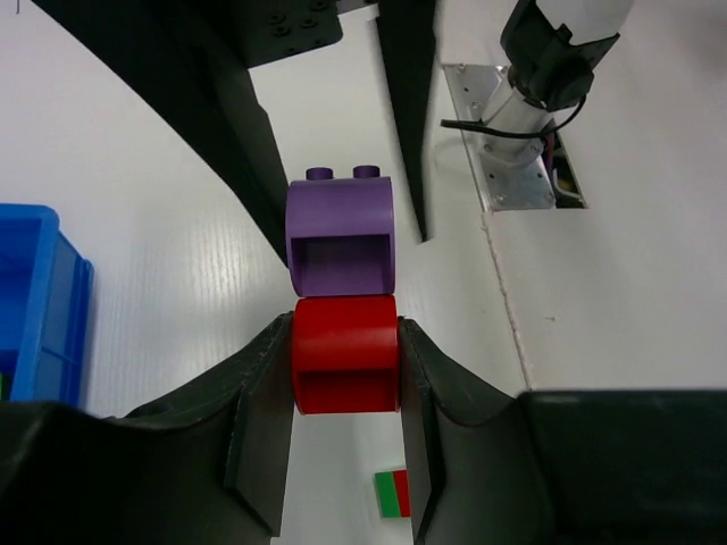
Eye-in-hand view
Estimate depth: pixel [302, 296]. (Unit: inches) Reply in plain English.
=> Depth: 5.7 inches.
Which object, pixel [633, 58] or pixel [370, 244], has more distance to the camera? Reply in plain English.
=> pixel [633, 58]
How much farther off is pixel [624, 348] than pixel [319, 296]? (Unit: inches) Reply in plain English.
=> Close to 11.7 inches.
